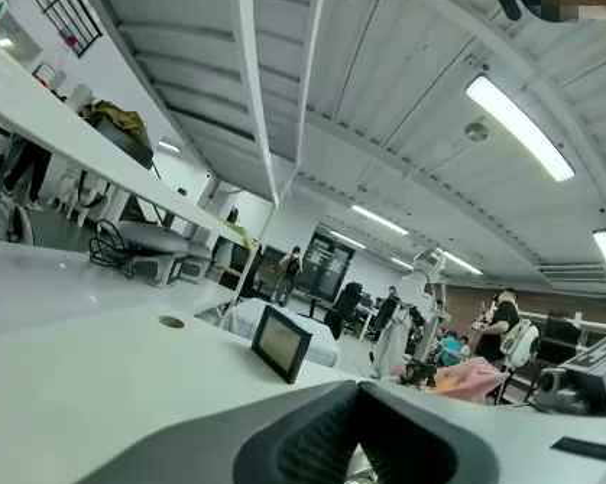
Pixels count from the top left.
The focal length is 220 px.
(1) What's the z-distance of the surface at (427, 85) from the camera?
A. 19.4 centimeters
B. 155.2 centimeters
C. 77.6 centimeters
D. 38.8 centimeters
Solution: B
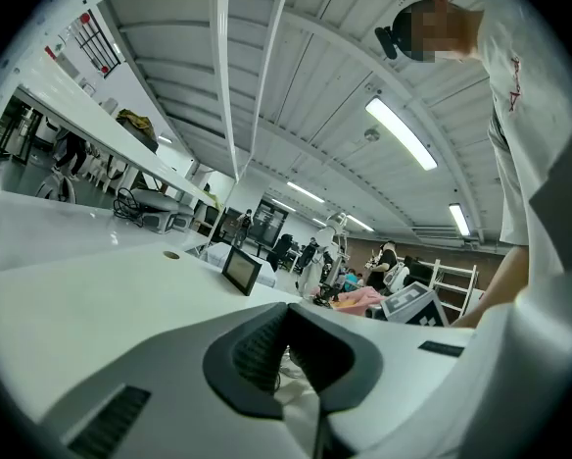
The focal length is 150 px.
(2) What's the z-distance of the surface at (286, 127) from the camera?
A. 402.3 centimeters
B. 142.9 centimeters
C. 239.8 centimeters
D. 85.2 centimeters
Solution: C
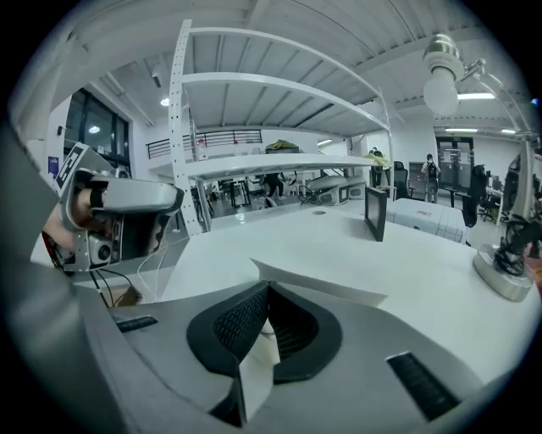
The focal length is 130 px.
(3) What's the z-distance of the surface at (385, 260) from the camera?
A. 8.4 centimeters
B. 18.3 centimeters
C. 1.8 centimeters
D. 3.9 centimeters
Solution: B
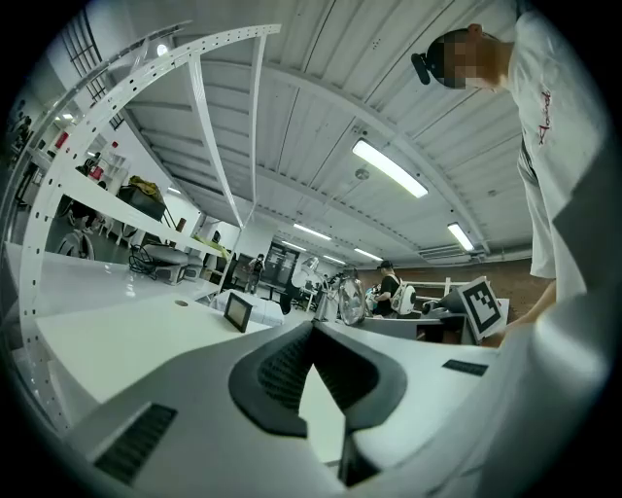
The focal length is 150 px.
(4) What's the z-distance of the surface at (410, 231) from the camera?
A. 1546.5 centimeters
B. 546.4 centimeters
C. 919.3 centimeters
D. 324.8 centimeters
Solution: D
